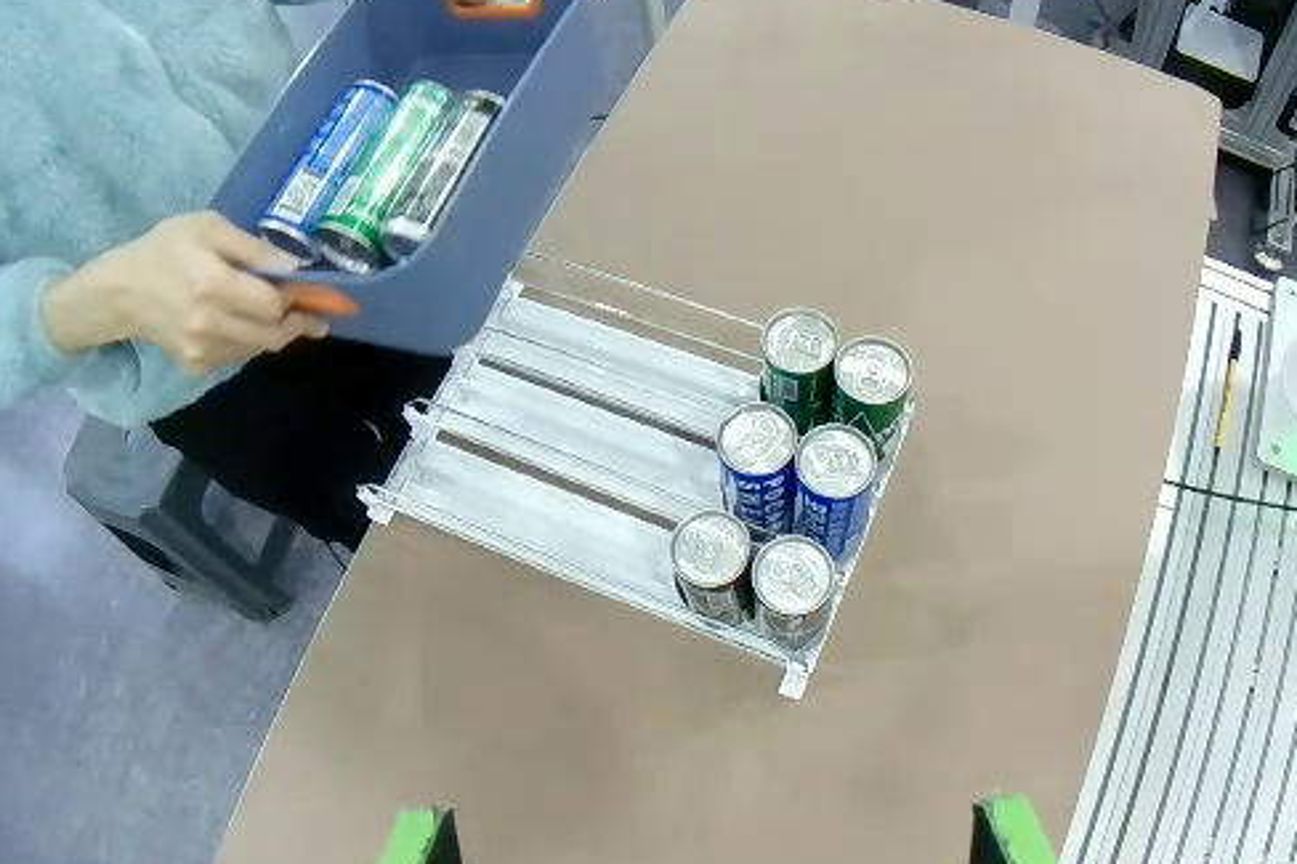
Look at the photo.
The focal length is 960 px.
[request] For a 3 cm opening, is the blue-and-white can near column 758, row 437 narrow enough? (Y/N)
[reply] N
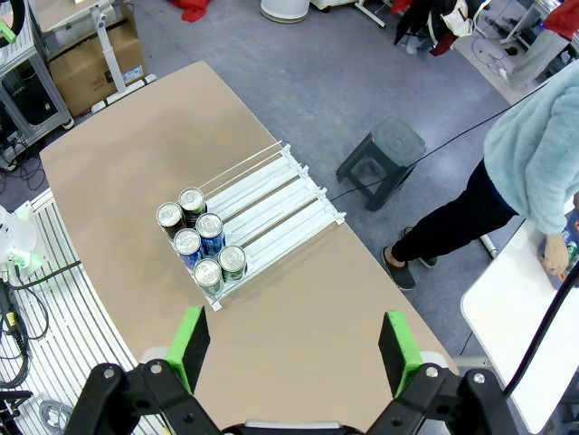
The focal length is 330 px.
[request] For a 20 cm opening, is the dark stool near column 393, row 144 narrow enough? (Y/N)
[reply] N
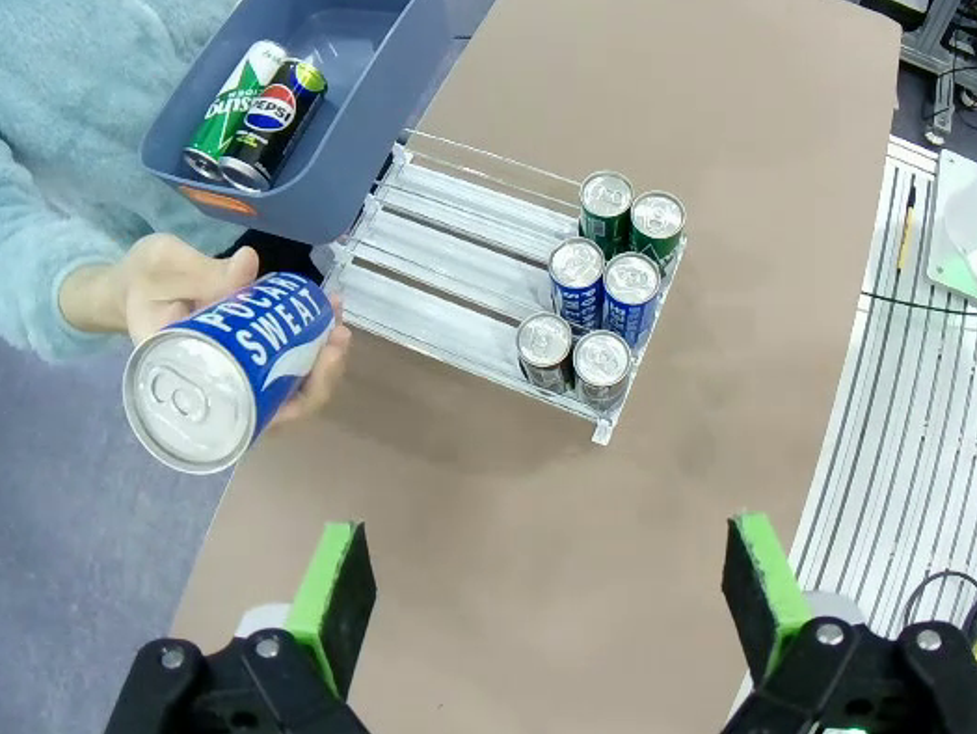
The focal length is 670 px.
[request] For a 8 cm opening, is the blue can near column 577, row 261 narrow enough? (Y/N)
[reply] Y
